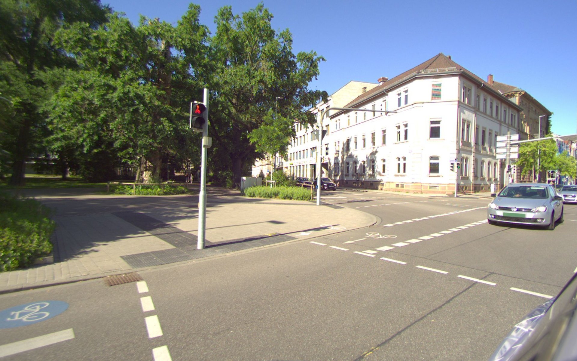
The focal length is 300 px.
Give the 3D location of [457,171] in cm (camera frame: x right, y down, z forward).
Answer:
(1751, -56, 3023)

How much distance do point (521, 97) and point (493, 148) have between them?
14.9 meters

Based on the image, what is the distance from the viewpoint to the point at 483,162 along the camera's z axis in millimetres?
35592

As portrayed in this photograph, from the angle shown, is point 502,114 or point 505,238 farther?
point 502,114

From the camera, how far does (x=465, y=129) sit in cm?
3175

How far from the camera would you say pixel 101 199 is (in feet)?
49.5

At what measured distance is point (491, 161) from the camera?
1460 inches

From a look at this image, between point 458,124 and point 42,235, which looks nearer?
point 42,235

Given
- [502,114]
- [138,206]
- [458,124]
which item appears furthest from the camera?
[502,114]

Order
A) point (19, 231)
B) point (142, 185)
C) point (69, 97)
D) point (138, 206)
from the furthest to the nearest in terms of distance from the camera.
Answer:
point (142, 185)
point (69, 97)
point (138, 206)
point (19, 231)

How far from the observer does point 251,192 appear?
20.5 meters

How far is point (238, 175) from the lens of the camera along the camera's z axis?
3419 centimetres

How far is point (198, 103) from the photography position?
6478 millimetres

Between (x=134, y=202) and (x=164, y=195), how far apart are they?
4.36 meters

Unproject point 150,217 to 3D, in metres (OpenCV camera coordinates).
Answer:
(-4.43, 1.27, 9.88)

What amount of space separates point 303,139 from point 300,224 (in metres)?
62.7

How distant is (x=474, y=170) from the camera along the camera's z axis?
3314 cm

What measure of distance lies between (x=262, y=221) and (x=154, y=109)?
502 inches

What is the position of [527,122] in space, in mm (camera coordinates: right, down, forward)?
(38900, -8358, 47742)

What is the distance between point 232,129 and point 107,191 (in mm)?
17976

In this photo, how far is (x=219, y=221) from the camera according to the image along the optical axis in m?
9.61

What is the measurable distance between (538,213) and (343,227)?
20.0ft

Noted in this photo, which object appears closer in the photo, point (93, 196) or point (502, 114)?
point (93, 196)
